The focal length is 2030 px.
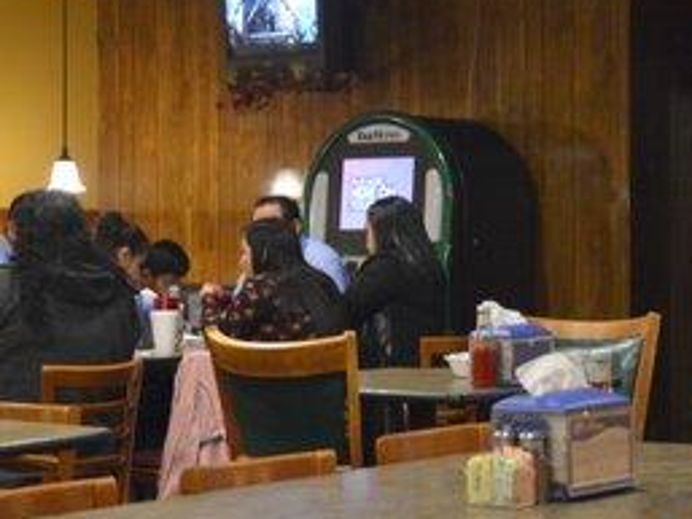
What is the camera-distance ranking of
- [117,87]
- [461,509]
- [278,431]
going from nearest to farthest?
[461,509] < [278,431] < [117,87]

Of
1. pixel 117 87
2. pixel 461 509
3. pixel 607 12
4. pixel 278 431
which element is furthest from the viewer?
pixel 117 87

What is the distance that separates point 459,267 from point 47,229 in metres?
3.72

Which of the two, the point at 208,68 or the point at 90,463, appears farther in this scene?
the point at 208,68

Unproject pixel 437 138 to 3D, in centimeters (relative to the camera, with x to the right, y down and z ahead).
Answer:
(43, -57, 959)

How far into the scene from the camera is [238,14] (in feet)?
35.0

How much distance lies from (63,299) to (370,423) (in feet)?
3.78

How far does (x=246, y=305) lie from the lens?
6352 millimetres

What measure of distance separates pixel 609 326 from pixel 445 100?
410 cm

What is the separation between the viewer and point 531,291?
10.0 meters

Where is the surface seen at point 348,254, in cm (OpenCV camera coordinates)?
(1, -3, 1011)

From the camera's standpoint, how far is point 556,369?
3395mm

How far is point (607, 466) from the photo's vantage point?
332 cm

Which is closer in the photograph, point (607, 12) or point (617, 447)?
point (617, 447)

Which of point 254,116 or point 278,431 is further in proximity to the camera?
point 254,116

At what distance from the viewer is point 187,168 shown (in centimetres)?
1146

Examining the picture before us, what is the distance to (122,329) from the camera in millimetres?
6370

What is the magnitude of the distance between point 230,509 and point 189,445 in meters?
3.34

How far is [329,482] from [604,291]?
6.43 meters

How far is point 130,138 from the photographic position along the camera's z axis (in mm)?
11693

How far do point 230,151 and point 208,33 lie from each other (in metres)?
0.67

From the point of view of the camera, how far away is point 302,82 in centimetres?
1062

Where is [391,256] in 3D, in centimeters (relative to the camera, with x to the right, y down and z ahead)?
(17, -1, 775)
